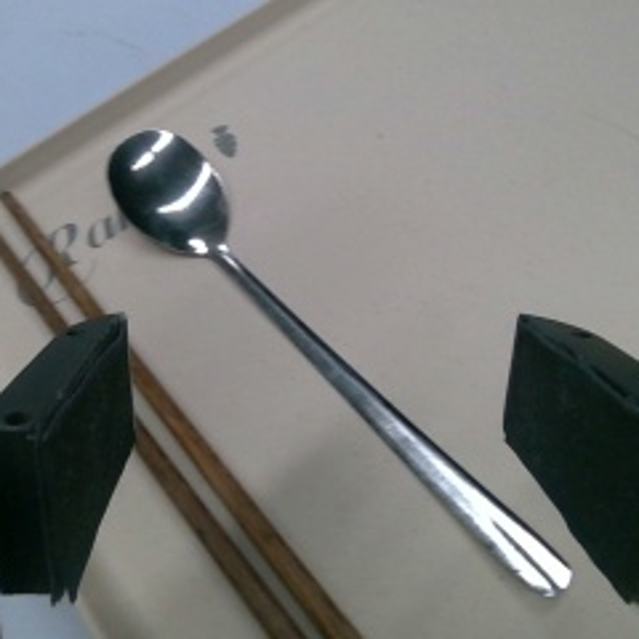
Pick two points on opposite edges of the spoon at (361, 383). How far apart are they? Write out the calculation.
True size ≈ 18.0 cm
Edges: (121, 144), (564, 586)
Apparent size = √((564 - 121)² + (586 - 144)²) = 626 px
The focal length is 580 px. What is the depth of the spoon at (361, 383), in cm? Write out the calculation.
Distance = focal length × true size / apparent size = 580 × 18.0 / 626 = 16.7 cm
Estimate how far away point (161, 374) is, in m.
0.170
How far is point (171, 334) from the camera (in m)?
0.178
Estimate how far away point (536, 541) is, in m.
0.129
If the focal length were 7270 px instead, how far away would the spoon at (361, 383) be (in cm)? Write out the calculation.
Distance = focal length × true size / apparent size = 7270 × 18.0 / 626 = 209.0 cm
